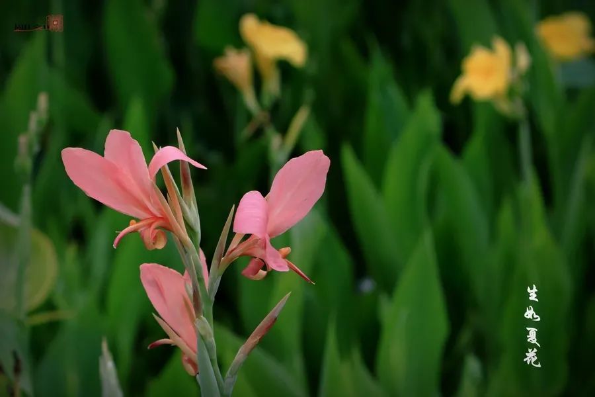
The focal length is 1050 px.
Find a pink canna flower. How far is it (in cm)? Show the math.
Pixel: (125, 182)
Endpoints: (66, 148), (173, 227)
Span in pixels = sqrt((173 - 66)**2 + (227 - 148)**2) = 133 px
Physical span ~ 8.2 cm
Depth = focal length * physical span / span in pixels = 1050 * 8.2 / 133 = 64.7 cm
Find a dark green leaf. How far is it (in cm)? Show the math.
Pixel: (370, 222)
Endpoints: (345, 145), (391, 287)
Span in pixels = sqrt((391 - 345)**2 + (287 - 145)**2) = 149 px
Physical span ~ 21.5 cm
Depth = focal length * physical span / span in pixels = 1050 * 21.5 / 149 = 151.5 cm
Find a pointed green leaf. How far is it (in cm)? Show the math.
Pixel: (411, 175)
Endpoints: (399, 261), (426, 91)
Span in pixels = sqrt((426 - 399)**2 + (261 - 91)**2) = 172 px
Physical span ~ 25.4 cm
Depth = focal length * physical span / span in pixels = 1050 * 25.4 / 172 = 155.1 cm
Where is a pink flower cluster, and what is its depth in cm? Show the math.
Pixel: (157, 217)
Endpoints: (68, 175), (290, 249)
Span in pixels = sqrt((290 - 68)**2 + (249 - 175)**2) = 234 px
Physical span ~ 14.3 cm
Depth = focal length * physical span / span in pixels = 1050 * 14.3 / 234 = 64.2 cm
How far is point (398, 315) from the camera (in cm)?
128.4
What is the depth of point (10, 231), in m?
1.005
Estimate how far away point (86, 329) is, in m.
1.262
